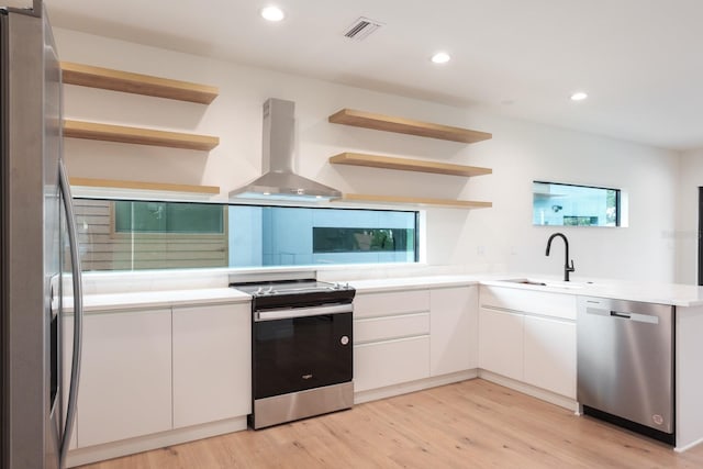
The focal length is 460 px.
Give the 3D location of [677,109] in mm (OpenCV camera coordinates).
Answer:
(3263, -1255, 4652)

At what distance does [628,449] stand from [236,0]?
11.0 feet

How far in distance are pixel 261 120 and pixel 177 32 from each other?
0.85 m

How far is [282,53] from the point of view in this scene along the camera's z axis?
10.8ft

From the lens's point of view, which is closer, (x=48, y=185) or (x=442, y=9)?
(x=48, y=185)

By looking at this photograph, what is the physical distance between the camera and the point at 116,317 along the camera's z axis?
2.52m

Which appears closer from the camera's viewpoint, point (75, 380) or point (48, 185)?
point (48, 185)

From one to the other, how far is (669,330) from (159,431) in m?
2.96

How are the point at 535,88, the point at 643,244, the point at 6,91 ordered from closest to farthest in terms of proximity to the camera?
the point at 6,91 < the point at 535,88 < the point at 643,244

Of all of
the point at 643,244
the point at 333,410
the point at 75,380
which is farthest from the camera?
the point at 643,244

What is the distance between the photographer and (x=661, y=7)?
2.61 m

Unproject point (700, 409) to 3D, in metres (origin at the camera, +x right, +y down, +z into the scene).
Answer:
(2.07, 1.04, 2.76)

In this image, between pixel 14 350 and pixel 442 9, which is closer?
pixel 14 350

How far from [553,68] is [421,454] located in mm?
2929

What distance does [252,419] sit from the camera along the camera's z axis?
9.57 ft

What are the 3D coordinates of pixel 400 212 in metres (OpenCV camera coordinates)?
(0.46, -0.21, 4.40)

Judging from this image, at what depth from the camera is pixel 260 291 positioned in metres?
3.04

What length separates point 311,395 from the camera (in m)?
3.07

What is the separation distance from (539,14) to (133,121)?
2.64m

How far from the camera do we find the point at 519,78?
3793 mm

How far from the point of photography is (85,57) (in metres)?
2.95

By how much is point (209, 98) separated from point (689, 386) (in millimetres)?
3472

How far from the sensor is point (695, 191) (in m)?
6.57
